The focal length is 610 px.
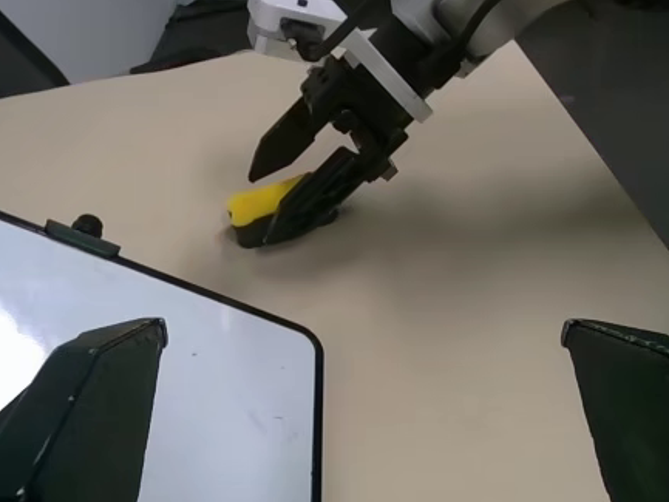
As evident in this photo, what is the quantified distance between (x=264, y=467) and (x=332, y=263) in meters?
0.150

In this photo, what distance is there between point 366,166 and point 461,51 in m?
0.078

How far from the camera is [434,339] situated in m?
0.302

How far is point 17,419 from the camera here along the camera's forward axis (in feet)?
0.208

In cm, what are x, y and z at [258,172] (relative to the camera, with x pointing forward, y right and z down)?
(38.8, -4.8, -4.9)

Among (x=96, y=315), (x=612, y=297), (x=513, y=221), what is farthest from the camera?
(x=513, y=221)

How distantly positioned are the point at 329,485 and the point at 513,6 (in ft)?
0.807

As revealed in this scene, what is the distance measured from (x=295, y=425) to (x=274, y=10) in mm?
215

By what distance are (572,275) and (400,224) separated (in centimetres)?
10.4

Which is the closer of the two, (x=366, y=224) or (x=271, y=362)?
(x=271, y=362)

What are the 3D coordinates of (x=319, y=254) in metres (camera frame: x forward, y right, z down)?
(0.367, -0.009, 0.002)

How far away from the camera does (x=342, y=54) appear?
0.339 metres

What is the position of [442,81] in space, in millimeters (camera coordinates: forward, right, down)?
(338, 58, -92)

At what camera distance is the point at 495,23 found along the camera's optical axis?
31.9 centimetres

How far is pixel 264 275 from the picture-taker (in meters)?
0.360

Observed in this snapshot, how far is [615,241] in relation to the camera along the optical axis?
342 mm

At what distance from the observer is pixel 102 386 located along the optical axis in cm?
7.3

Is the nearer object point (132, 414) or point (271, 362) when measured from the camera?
point (132, 414)

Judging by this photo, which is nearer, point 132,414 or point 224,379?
point 132,414

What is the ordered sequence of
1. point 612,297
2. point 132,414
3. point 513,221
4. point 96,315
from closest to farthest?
point 132,414, point 96,315, point 612,297, point 513,221

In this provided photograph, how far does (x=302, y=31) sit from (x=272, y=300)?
0.149 meters

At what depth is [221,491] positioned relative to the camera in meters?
0.216

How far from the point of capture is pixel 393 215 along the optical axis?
0.385 metres
